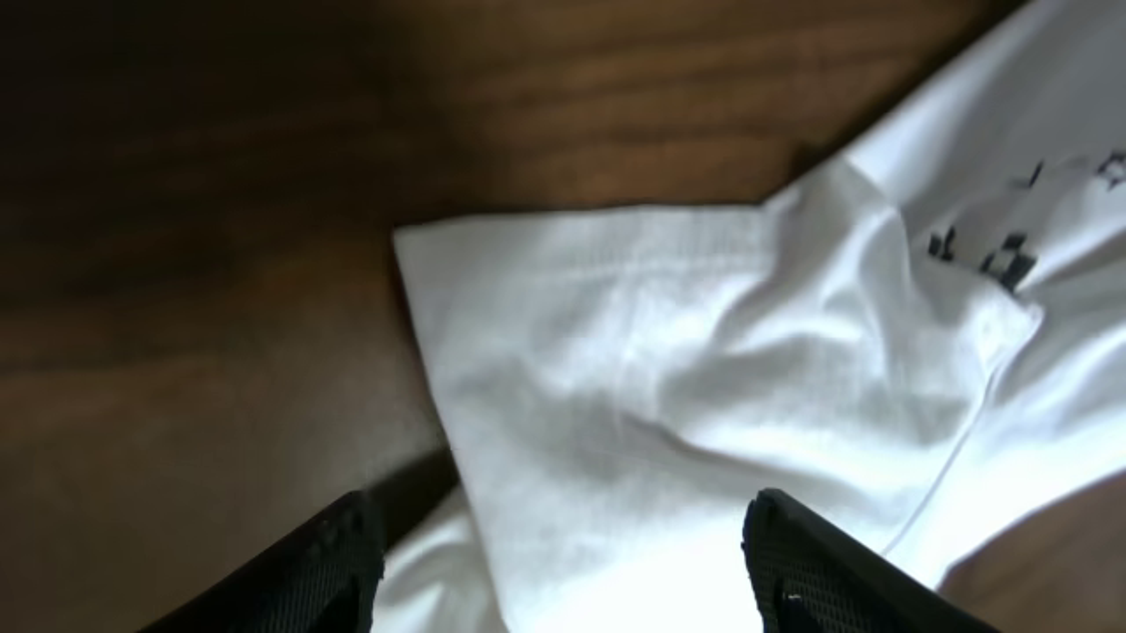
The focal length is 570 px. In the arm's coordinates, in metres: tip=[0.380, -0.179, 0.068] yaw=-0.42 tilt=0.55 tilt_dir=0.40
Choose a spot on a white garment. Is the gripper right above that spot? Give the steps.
White garment: pixel (687, 357)
Where the gripper would land: (465, 419)
Offset right in the picture ~ 0.070 m
Offset up in the picture ~ 0.015 m
Picture right, in the arm's axes = (cos(yaw), sin(yaw)) = (cos(-0.42), sin(-0.42)) = (0.913, -0.408)
Picture up, in the arm's axes = (-sin(yaw), cos(yaw)) = (0.408, 0.913)
Move = offset right * picture right + offset up * picture up = 0.070 * (0.913, -0.408) + 0.015 * (0.408, 0.913) = (0.070, -0.015) m
New position = tip + move = (0.380, -0.179) + (0.070, -0.015) = (0.450, -0.194) m
Length of the move = sqrt(0.070**2 + (-0.015)**2) = 0.072 m
Lined up (within 0.02 m)? 0.072 >= 0.02, so no
